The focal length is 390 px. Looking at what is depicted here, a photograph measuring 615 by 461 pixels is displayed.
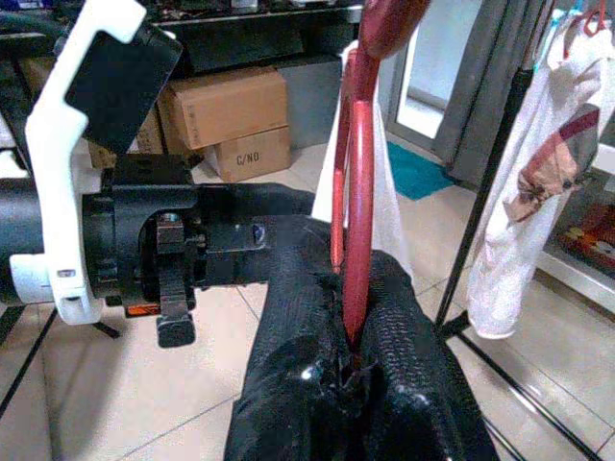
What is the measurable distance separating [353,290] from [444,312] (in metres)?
1.00

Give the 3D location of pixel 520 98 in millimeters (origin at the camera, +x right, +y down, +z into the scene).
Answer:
(359, -216, 658)

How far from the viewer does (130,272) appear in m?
0.14

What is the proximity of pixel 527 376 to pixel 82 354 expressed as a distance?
3.700 feet

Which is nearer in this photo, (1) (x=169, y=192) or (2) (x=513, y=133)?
(1) (x=169, y=192)

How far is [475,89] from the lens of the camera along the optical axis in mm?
1349

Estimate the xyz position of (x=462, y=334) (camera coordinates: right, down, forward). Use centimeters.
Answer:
(41.0, 29.1, 103.6)

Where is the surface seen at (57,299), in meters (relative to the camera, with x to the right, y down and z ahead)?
(-0.082, 0.024, 0.127)

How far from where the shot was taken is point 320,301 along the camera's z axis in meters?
0.07

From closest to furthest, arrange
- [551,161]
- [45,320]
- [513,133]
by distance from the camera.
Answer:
[551,161] < [513,133] < [45,320]

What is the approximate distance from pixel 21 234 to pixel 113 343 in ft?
3.37

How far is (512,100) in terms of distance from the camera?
66.9cm

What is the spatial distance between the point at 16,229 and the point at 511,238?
70.9 centimetres

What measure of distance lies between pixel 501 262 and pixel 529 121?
250 mm

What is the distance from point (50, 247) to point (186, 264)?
44 millimetres

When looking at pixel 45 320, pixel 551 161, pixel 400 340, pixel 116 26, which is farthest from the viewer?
pixel 45 320

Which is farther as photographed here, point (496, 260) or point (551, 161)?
point (496, 260)

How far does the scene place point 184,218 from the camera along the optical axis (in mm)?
142

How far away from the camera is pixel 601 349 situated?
1.02 m

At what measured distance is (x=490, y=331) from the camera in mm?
760

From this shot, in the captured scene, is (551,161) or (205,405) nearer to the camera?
(551,161)

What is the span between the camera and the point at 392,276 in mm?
75

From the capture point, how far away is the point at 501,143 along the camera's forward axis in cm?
71.3
